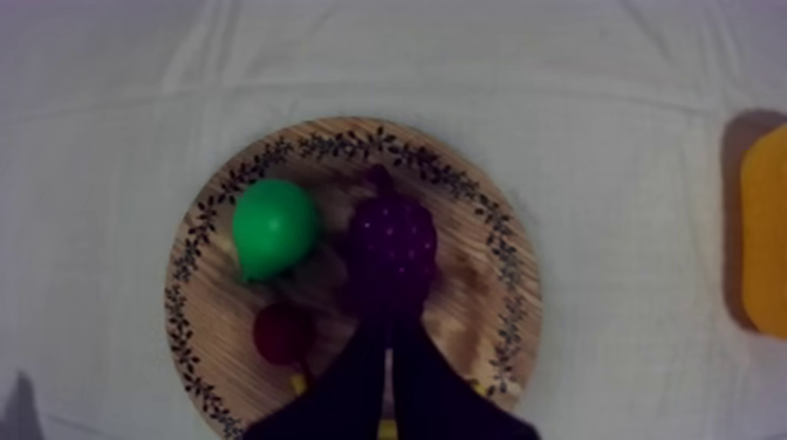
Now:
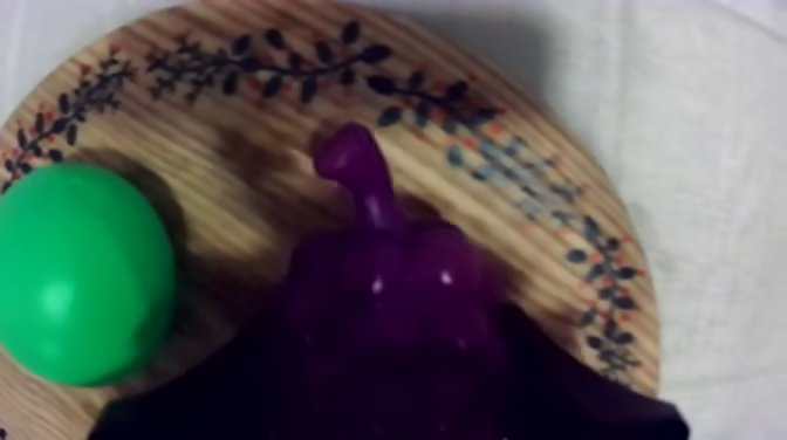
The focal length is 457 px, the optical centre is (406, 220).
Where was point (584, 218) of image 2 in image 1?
[480, 195]
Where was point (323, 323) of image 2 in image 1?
[375, 224]
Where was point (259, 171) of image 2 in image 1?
[348, 186]
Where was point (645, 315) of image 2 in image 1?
[519, 237]
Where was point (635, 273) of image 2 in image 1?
[509, 218]
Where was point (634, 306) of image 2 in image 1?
[512, 233]
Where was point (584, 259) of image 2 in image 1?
[483, 212]
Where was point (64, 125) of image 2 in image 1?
[257, 169]
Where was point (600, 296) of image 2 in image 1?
[494, 229]
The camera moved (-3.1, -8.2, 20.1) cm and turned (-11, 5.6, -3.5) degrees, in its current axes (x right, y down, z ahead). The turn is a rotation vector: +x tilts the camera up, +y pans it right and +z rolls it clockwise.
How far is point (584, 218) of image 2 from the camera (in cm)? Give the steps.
Same point in image 1: (480, 195)
Lens distortion: too large to triangulate
Estimated depth ≈ 13.6 cm
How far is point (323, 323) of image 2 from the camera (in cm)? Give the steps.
Same point in image 1: (375, 224)
Lens distortion: small
Without the rotation = (375, 224) rotated by (11, -5.6, 3.5) degrees = (331, 131)
Parallax in y = 131 - 323 = -192 px
Pixels from centre = 131 - 220 = -89 px
Depth = (focal length × move down - pixels from centre × move ahead) / parallax = (457 × (-8.2) - (-89) × 20.1) / (-192) = (-3747.4 - (-1788.9)) / (-192) = -1958.5 / (-192) = 10.2 cm
